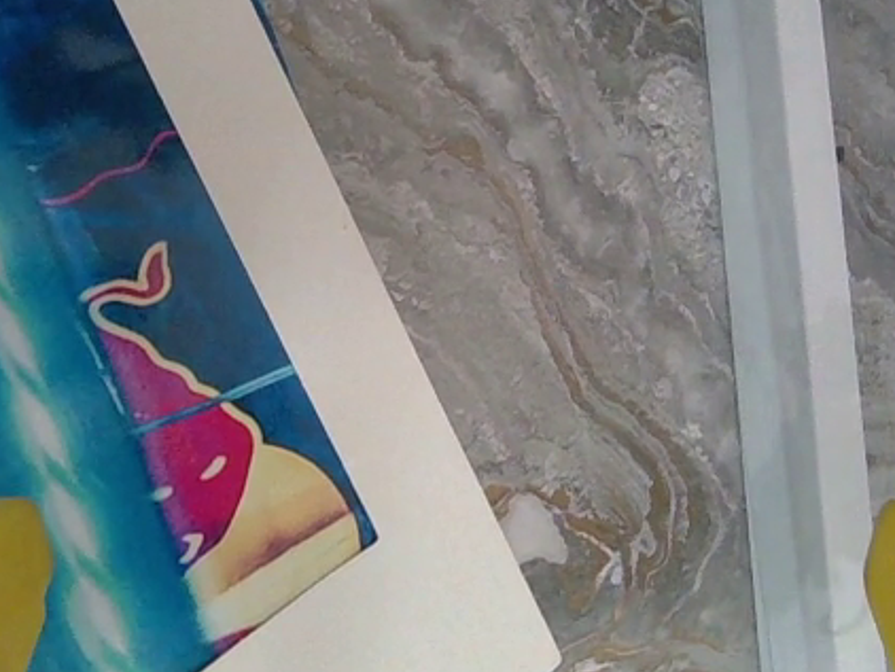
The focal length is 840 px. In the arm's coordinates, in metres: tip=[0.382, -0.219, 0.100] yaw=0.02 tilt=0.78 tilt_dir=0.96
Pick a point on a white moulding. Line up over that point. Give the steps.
White moulding: at (823, 668)
Going straight down, the gripper lands at: (253, 471)
Gap right in the picture ~ 0.146 m
Gap up in the picture ~ -0.057 m
Picture right, in the arm's axes = (cos(yaw), sin(yaw)) = (cos(0.02), sin(0.02)) = (1.000, 0.020)
Picture up, in the arm's axes = (-sin(yaw), cos(yaw)) = (-0.020, 1.000)
Move = gap right * picture right + gap up * picture up = 0.146 * (1.000, 0.020) + (-0.057) * (-0.020, 1.000) = (0.147, -0.054) m
Goal = tip + move = (0.382, -0.219) + (0.147, -0.054) = (0.529, -0.273) m
Distance to move = sqrt(0.147**2 + (-0.054)**2) = 0.157 m
Already lined up (within 0.02 m)? 0.157 >= 0.02, so no
